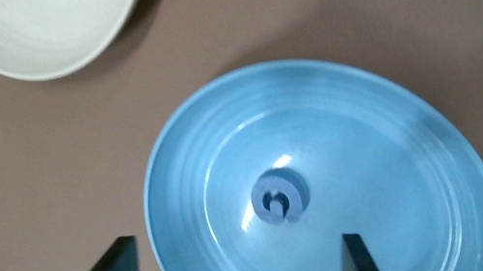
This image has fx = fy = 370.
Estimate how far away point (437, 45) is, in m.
0.18
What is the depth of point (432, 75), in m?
0.18
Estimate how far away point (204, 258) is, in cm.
23.6
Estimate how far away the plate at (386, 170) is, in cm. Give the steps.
Actual span ≈ 18.6 cm
Opposite edges: (147, 230), (481, 160)
Span in pixels = √((481 - 147)² + (230 - 160)²) = 341 px
Distance from the camera = focal length × actual span / span in pixels = 370 × 18.6 / 341 = 20.2 cm
